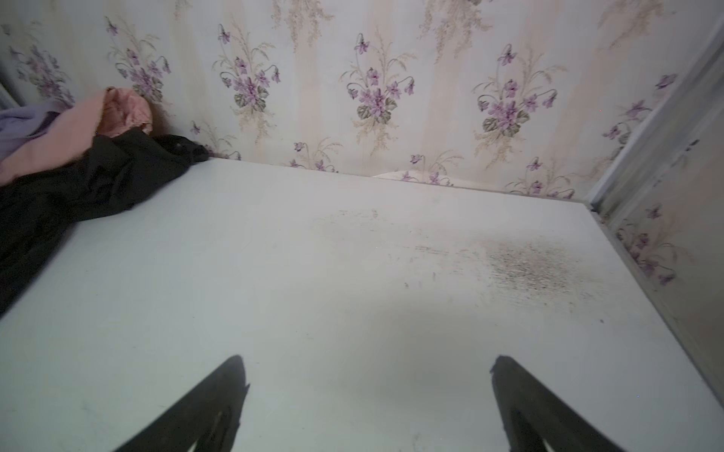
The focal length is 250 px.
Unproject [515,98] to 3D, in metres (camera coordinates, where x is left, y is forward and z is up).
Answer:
(-0.236, 0.403, 0.186)

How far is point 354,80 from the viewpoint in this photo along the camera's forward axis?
42.9 cm

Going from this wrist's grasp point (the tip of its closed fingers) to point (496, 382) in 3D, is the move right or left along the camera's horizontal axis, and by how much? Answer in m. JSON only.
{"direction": "right", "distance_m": 0.048}

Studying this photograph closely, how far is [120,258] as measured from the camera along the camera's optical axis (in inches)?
13.17

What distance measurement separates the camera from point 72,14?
1.452 feet

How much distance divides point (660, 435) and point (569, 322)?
0.099 metres

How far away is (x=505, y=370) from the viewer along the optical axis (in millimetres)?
85

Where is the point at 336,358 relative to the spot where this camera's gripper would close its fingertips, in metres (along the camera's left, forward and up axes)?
(0.029, 0.161, -0.076)

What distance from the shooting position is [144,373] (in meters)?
0.241

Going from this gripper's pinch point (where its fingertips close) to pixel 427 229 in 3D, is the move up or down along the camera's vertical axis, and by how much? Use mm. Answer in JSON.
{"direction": "up", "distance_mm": 42}

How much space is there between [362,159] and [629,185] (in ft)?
1.489

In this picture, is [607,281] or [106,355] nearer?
[106,355]

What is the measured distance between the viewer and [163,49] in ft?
1.474

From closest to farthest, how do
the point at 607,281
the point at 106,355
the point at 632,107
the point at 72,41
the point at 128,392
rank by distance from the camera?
1. the point at 128,392
2. the point at 106,355
3. the point at 607,281
4. the point at 632,107
5. the point at 72,41

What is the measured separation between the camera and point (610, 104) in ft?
1.256

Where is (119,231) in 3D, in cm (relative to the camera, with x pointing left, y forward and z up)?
(35.6, 36.6, -1.1)

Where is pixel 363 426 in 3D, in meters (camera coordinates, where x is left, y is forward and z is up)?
(0.003, 0.217, -0.163)

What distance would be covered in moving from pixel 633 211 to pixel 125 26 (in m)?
0.917

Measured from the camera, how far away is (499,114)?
421 millimetres

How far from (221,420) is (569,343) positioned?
33.0 centimetres

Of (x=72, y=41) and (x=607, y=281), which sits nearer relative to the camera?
(x=607, y=281)

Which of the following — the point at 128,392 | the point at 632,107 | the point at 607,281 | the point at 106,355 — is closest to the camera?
the point at 128,392

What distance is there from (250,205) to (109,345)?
0.224 m

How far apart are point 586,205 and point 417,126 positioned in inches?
13.34

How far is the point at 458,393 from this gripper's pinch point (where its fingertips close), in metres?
0.193

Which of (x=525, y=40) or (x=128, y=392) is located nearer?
(x=128, y=392)

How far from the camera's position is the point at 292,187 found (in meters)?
0.450
